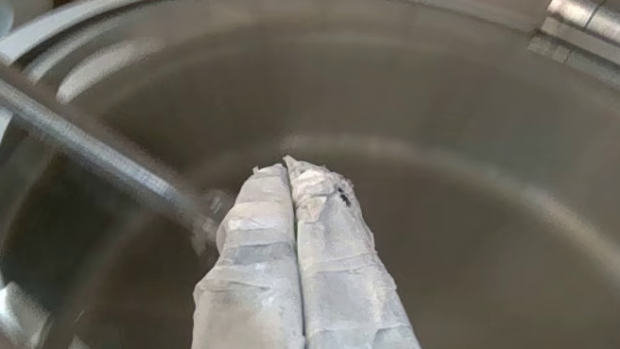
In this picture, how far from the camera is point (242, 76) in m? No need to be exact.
0.31 m.

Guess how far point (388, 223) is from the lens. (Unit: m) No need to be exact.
0.32 m.

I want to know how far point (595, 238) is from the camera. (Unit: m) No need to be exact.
0.31 m.

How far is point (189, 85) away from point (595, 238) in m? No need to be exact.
0.21 m.

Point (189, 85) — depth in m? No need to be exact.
0.30 m.

